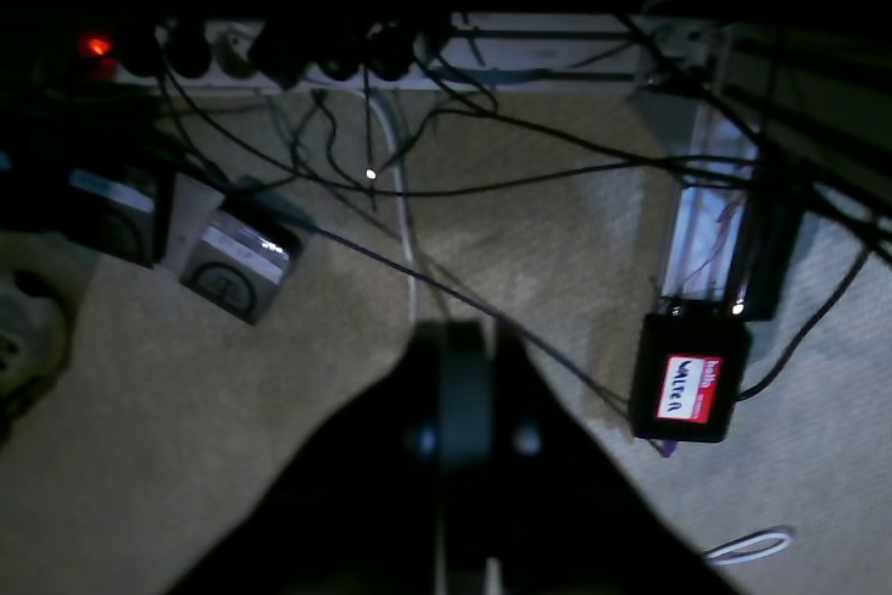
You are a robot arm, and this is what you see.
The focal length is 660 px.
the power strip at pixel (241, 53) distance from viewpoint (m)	0.48
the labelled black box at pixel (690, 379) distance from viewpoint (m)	0.58
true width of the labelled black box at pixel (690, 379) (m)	0.09
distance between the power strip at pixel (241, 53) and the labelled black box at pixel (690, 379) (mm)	440
